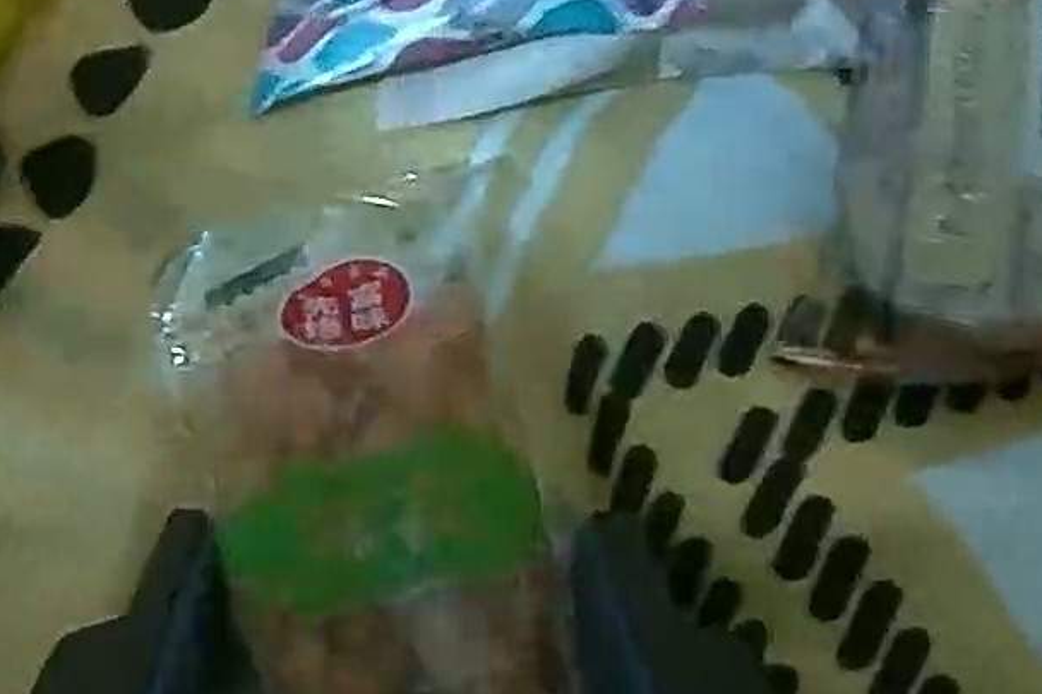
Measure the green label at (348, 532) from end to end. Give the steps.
True size: about 3.3 cm
Opposite edges: (224, 563), (536, 487)
Size in pixels = sqrt((536 - 224)^2 + (563 - 487)^2) = 321 px
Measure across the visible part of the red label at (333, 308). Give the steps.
True size: about 1.4 cm
Opposite edges: (282, 326), (408, 284)
Size in pixels = sqrt((408 - 282)^2 + (326 - 284)^2) = 133 px
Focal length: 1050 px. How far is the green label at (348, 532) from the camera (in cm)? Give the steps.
Distance from the camera = focal length * true size / size in pixels = 1050 * 3.3 / 321 = 10.8 cm
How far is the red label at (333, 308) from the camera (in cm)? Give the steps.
Distance from the camera = focal length * true size / size in pixels = 1050 * 1.4 / 133 = 11.1 cm
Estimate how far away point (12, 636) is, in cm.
12.0
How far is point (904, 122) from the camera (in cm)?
10.8
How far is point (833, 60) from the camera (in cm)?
12.9
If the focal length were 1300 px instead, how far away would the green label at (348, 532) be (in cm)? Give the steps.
Distance from the camera = focal length * true size / size in pixels = 1300 * 3.3 / 321 = 13.4 cm
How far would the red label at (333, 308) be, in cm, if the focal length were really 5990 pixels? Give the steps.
Distance from the camera = focal length * true size / size in pixels = 5990 * 1.4 / 133 = 63.1 cm
